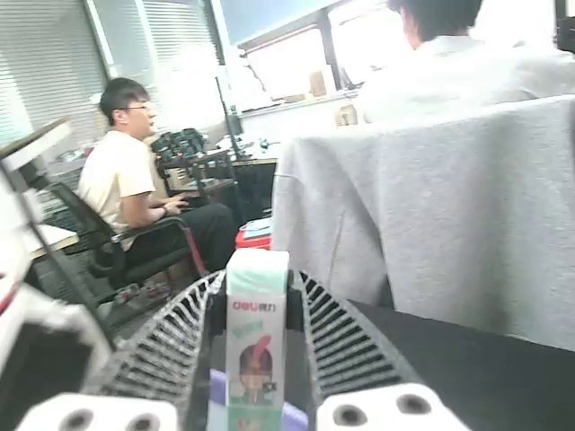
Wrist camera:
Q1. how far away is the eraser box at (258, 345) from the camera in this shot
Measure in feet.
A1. roughly 0.4 feet

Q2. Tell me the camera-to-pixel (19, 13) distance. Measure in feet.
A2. roughly 7.4 feet

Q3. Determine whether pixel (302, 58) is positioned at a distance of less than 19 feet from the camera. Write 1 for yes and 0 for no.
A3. 1

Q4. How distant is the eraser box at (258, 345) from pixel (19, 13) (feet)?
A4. roughly 9.3 feet

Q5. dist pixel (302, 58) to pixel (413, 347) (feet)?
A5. roughly 7.4 feet

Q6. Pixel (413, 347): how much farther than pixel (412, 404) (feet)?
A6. roughly 1.2 feet

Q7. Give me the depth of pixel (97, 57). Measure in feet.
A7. roughly 8.3 feet

